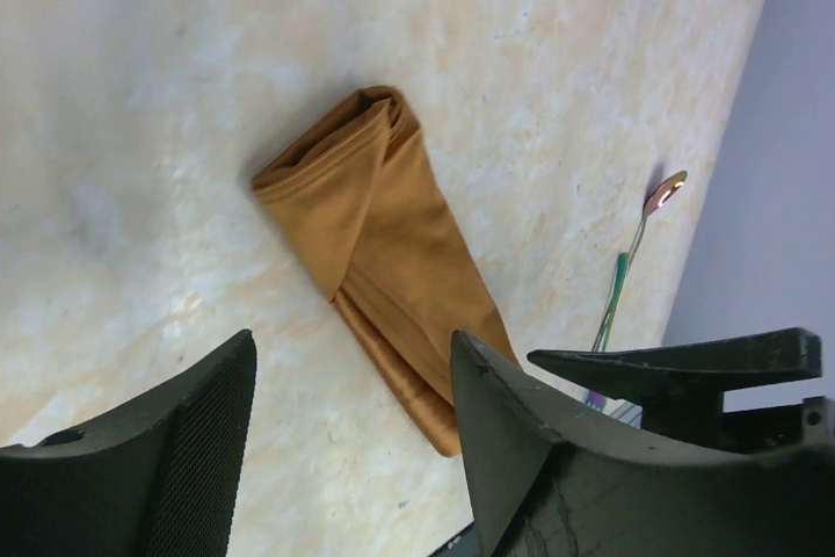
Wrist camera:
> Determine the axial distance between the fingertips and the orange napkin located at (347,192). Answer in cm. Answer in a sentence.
Depth-wise, along the approach, the orange napkin located at (347,192) lies in front of the fingers by 8.4 centimetres.
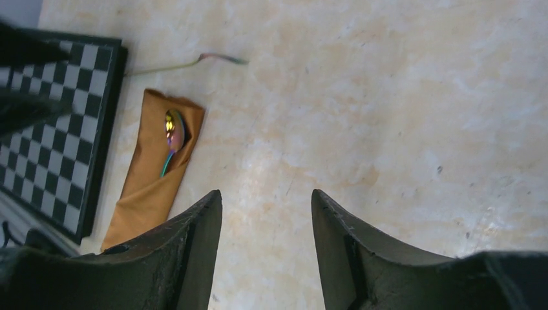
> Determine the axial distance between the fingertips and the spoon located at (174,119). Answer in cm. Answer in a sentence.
Depth-wise, along the approach, the spoon located at (174,119) lies in front of the fingers by 17.0 centimetres.
